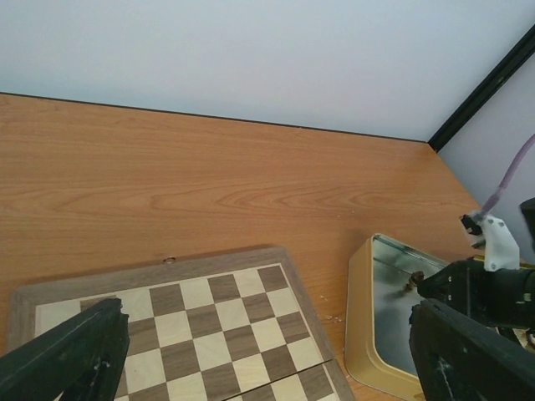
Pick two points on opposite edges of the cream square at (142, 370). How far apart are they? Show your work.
Actual span ~ 3.0 cm
Endpoints: (125, 375), (162, 366)
Apparent span = sqrt((162 - 125)**2 + (375 - 366)**2) = 38 px
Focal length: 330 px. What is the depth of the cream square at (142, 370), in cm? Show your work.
Distance from the camera = focal length * actual span / apparent span = 330 * 3.0 / 38 = 26.1 cm
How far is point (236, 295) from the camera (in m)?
0.356
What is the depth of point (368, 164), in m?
0.671
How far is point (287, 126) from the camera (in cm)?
66.3
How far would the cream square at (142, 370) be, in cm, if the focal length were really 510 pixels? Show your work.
Distance from the camera = focal length * actual span / apparent span = 510 * 3.0 / 38 = 40.3 cm
